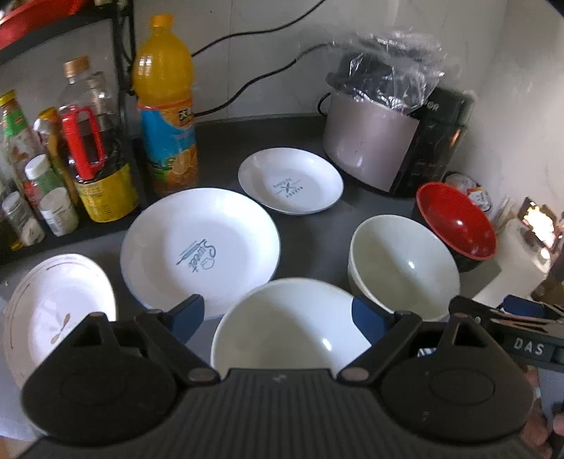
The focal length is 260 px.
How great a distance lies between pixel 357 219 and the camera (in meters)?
0.427

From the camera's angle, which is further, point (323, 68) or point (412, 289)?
point (323, 68)

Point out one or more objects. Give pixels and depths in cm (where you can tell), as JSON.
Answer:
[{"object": "patterned plate", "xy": [56, 310]}, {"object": "red-and-black bowl", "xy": [456, 220], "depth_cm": 40.5}, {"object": "large white plate", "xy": [200, 249], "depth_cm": 35.0}, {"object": "orange juice bottle", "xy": [165, 106], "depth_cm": 28.4}, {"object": "smaller white plate", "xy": [290, 181], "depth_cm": 46.5}, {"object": "dark counter", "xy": [310, 244], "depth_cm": 38.2}]

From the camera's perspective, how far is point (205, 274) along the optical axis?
12.84 inches

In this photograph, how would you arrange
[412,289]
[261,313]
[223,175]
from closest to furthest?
[261,313]
[412,289]
[223,175]

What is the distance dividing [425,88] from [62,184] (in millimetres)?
545

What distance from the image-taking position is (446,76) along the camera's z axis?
0.280 meters

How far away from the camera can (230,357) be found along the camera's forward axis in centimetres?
21.5

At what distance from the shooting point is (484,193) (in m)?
0.743

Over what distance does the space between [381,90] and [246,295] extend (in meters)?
0.326

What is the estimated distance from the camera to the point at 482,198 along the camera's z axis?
73.5 cm

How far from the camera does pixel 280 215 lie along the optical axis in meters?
0.413

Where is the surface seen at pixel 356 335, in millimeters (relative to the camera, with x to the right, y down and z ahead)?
(78, 100, 239)

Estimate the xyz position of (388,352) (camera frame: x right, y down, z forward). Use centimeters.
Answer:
(3.3, 3.5, 6.8)

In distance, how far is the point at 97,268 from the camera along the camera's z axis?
0.274m

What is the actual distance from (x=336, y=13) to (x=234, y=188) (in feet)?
1.424

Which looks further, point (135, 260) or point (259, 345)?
point (135, 260)

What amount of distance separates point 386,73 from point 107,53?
0.461 m
